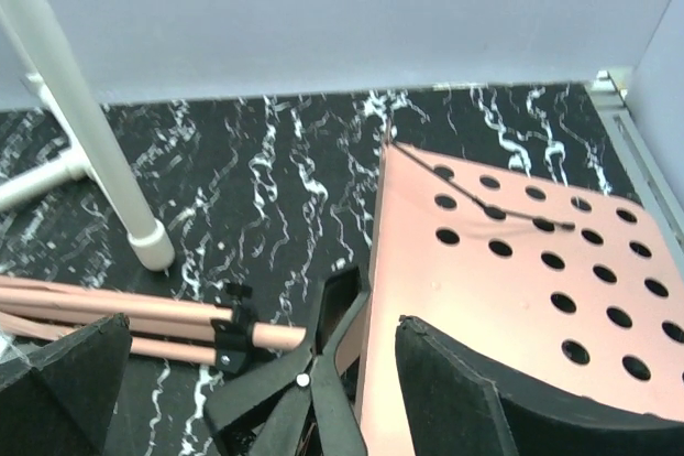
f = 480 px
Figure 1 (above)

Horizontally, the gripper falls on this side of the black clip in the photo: right
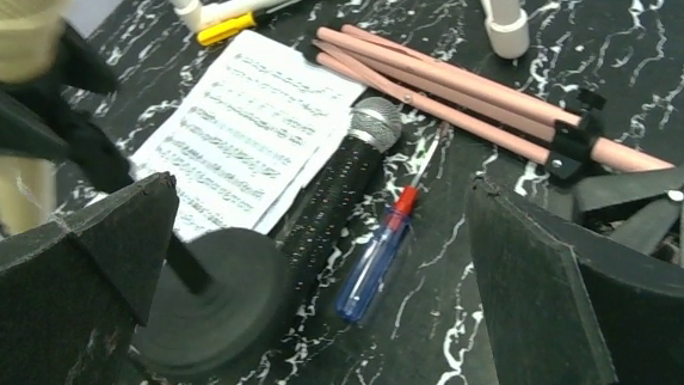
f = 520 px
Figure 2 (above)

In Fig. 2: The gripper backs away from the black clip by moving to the left.
